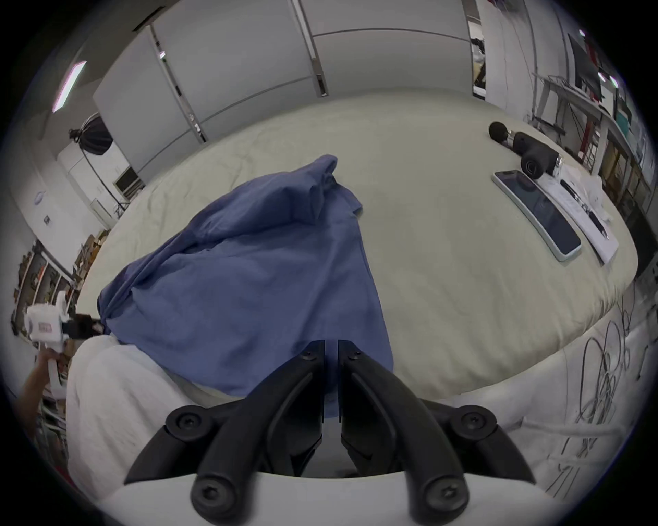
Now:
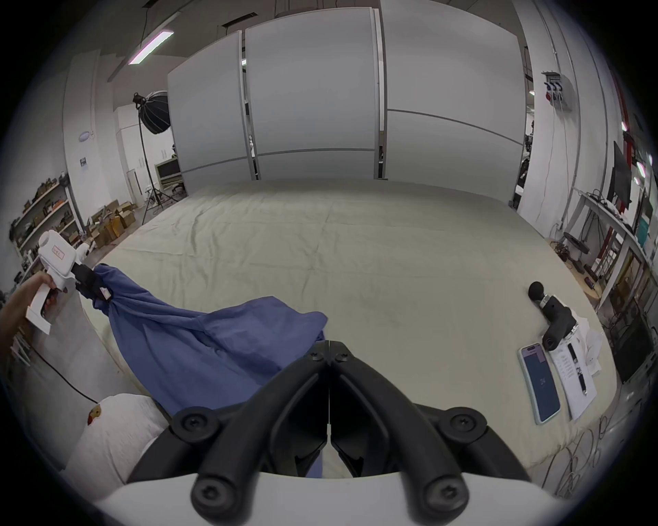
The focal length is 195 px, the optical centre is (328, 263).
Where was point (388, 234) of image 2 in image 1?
[319, 122]
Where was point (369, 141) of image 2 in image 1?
[303, 71]
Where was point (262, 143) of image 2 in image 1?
[201, 111]
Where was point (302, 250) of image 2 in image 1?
[235, 162]
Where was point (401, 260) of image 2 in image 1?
[330, 132]
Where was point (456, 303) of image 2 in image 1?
[396, 144]
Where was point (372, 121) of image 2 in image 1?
[301, 52]
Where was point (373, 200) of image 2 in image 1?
[308, 109]
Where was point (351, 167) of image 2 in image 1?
[293, 100]
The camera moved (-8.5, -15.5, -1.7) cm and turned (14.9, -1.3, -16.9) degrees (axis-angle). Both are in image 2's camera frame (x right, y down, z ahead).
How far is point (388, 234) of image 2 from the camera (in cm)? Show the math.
Match in image 1: (319, 122)
Lens distortion: too large to triangulate
Estimated depth ≈ 50.6 cm
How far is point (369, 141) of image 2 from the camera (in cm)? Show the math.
Match in image 1: (303, 71)
Lens distortion: too large to triangulate
Estimated depth ≈ 118.9 cm
